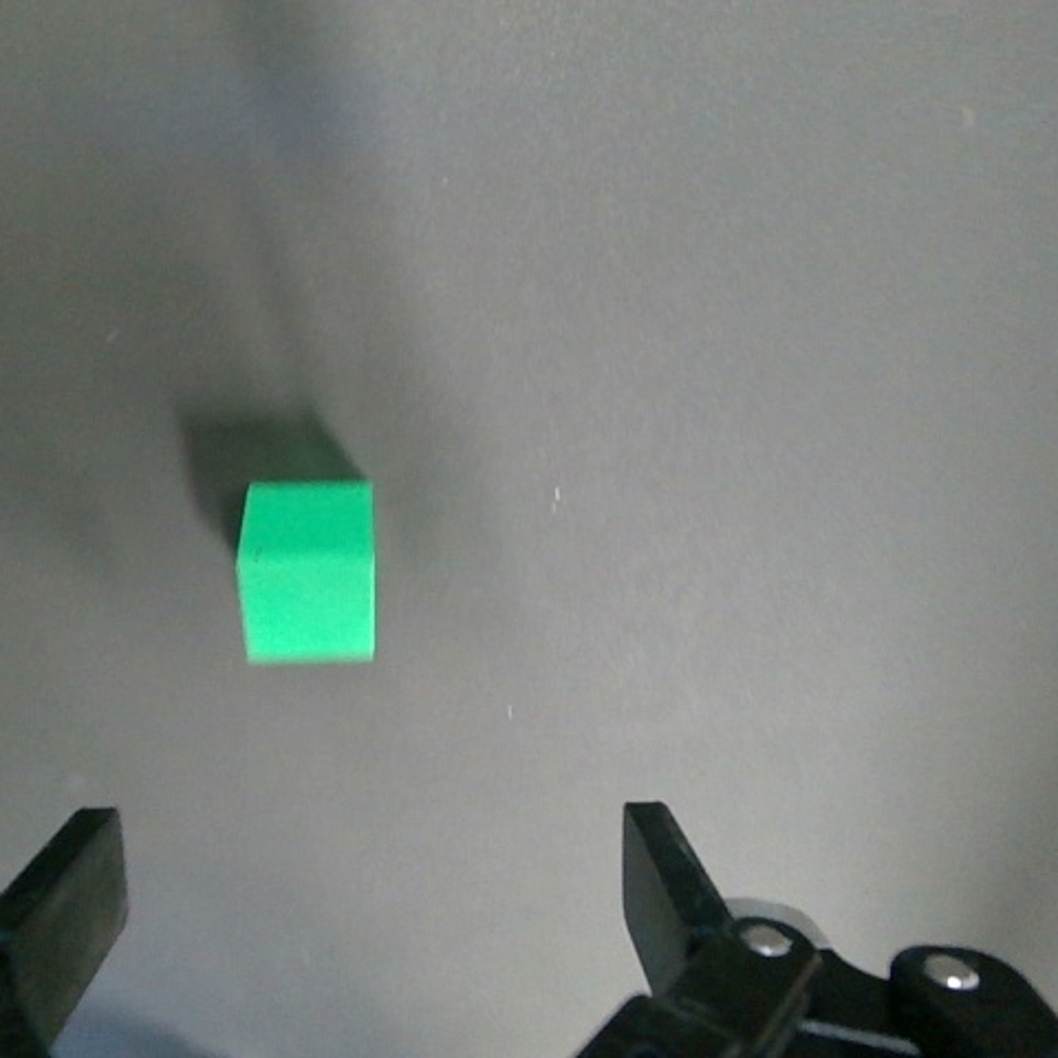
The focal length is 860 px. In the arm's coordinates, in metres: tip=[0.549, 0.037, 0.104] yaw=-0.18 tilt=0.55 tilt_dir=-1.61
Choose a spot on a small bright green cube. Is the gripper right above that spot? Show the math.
Small bright green cube: pixel (307, 530)
Where the gripper would land: (364, 602)
Gap right in the picture ≈ -0.014 m
Gap up in the picture ≈ 0.016 m
Picture right, in the arm's axes = (cos(yaw), sin(yaw)) = (cos(-0.18), sin(-0.18)) = (0.984, -0.179)
Picture up, in the arm's axes = (-sin(yaw), cos(yaw)) = (0.179, 0.984)
Move = gap right × picture right + gap up × picture up = -0.014 × (0.984, -0.179) + 0.016 × (0.179, 0.984) = (-0.011, 0.018) m
New position = tip + move = (0.549, 0.037) + (-0.011, 0.018) = (0.538, 0.055) m
Distance to move = √((-0.011)² + 0.018²) = 0.021 m
Lined up (within 0.02 m)? 0.021 ≥ 0.02, so no
